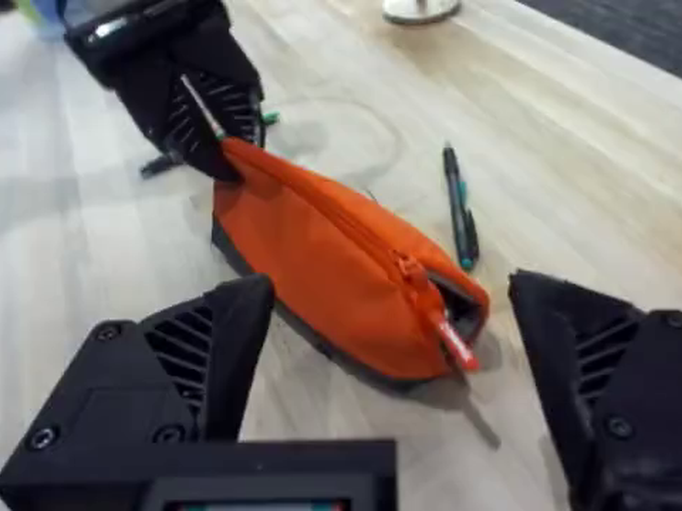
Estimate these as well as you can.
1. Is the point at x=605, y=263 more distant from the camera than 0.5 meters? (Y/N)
N
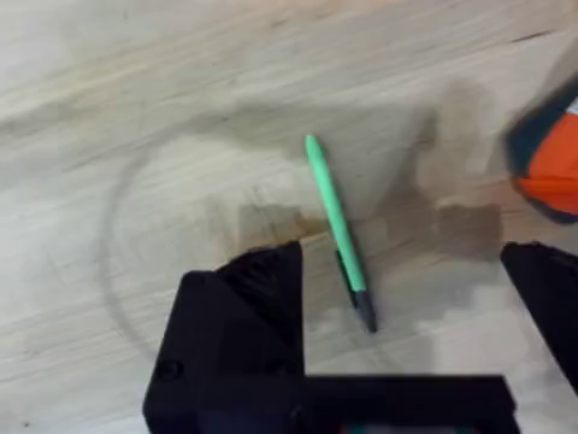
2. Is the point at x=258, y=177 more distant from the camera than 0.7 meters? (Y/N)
N
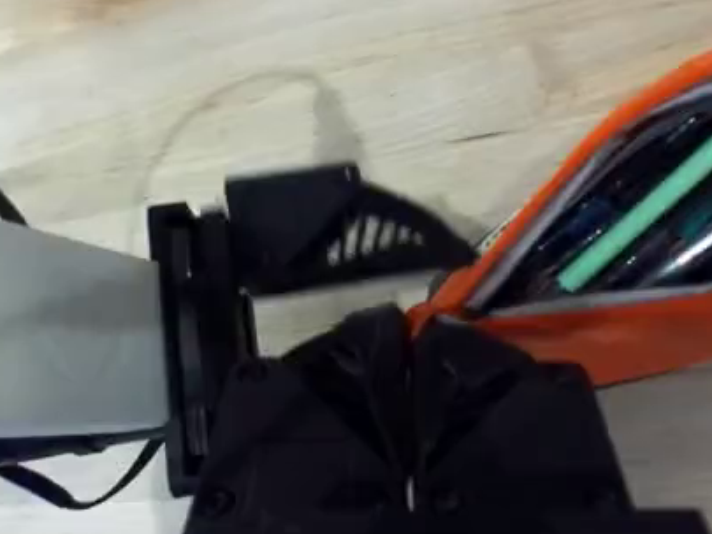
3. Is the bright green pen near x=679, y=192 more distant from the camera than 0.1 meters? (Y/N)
Y
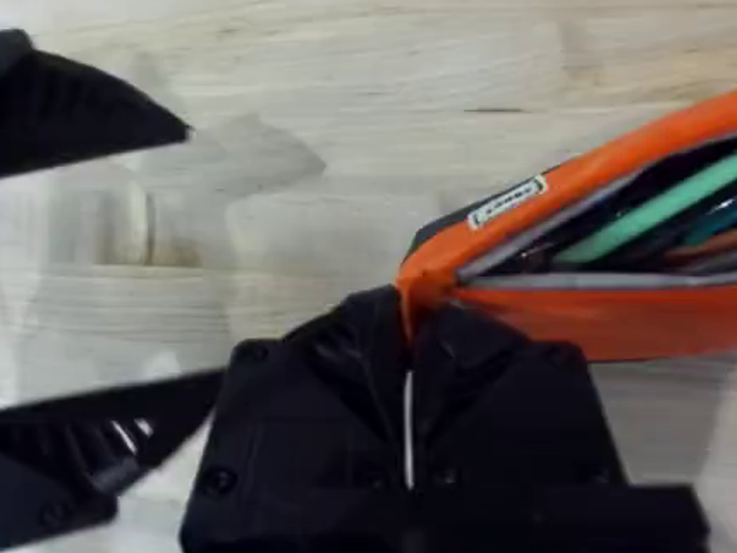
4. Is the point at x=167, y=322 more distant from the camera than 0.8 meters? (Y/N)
N
